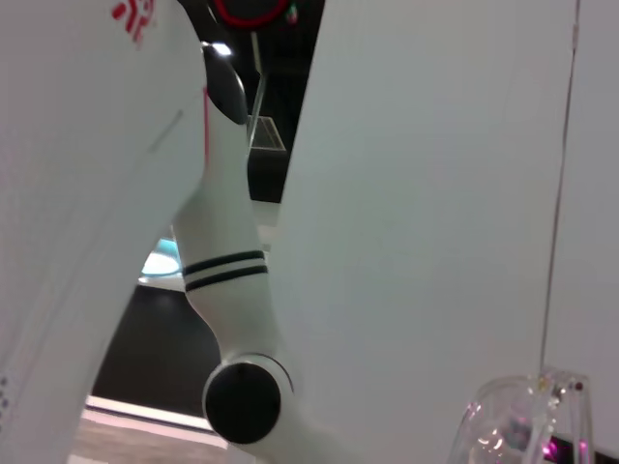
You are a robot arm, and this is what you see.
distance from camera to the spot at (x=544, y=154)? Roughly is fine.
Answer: about 30 inches
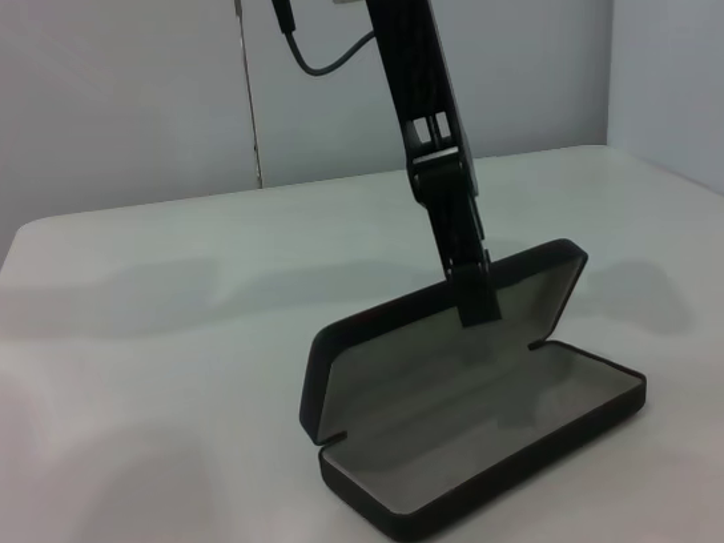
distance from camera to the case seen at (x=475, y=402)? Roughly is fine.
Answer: about 17 inches
